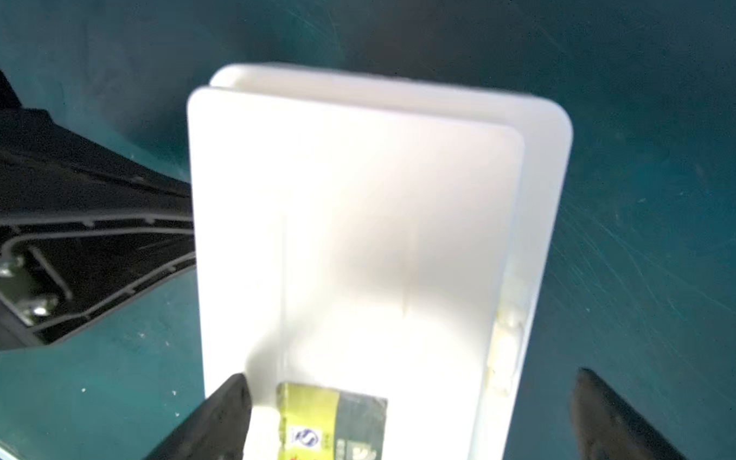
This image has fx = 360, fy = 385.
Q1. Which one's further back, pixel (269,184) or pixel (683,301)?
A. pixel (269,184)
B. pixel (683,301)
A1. B

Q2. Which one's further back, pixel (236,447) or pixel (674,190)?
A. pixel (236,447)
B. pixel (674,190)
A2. B

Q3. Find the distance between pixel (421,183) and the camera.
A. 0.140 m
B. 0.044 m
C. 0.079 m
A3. C

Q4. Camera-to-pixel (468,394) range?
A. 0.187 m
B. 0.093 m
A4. B

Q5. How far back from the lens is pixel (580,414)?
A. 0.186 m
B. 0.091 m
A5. B

